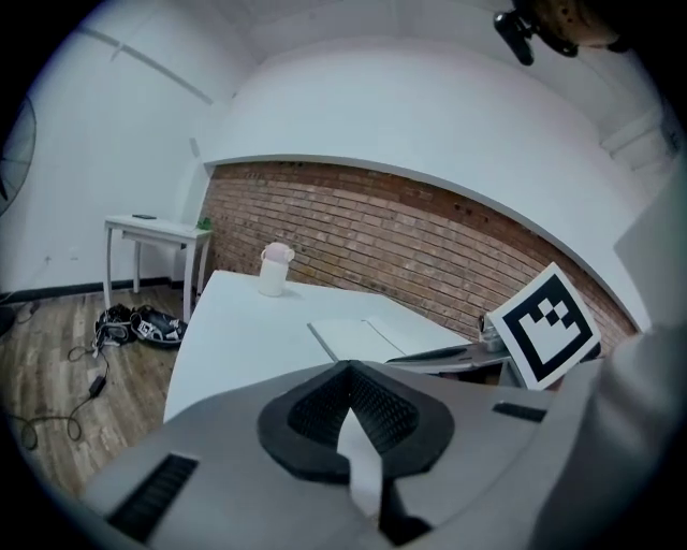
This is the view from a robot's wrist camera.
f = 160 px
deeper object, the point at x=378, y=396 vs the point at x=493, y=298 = the point at x=493, y=298
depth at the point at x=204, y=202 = 1.365 m
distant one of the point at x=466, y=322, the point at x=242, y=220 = the point at x=242, y=220
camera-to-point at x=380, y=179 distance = 0.884 m
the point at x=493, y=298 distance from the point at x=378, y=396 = 1.069 m
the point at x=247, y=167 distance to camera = 1.171 m
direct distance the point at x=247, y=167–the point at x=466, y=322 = 2.061 m
